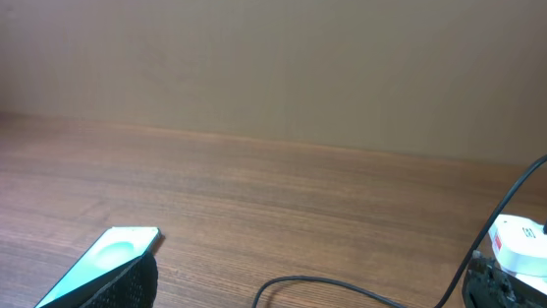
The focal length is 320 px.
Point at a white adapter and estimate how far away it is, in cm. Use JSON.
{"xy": [533, 254], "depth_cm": 29.5}
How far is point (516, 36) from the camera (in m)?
0.492
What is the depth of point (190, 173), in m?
0.535
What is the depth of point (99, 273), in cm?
32.7
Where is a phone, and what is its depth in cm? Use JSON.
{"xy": [123, 243], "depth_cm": 36.2}
